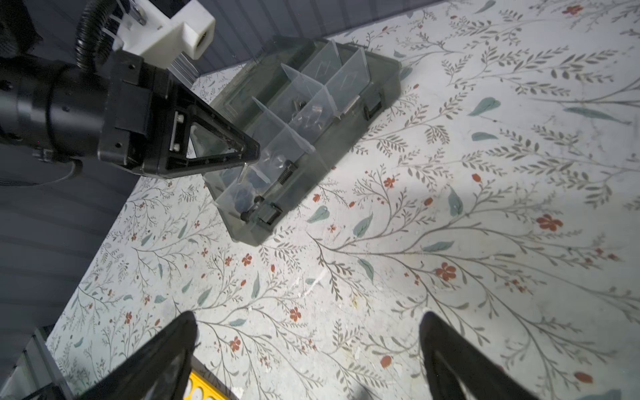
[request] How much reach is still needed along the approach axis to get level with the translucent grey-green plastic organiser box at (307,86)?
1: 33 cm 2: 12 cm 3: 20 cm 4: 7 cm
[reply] 1
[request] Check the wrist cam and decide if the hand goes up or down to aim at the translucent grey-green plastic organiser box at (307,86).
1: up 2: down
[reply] 1
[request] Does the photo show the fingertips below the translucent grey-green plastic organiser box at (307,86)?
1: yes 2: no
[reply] 1
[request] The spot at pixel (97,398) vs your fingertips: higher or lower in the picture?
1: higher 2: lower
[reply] 2
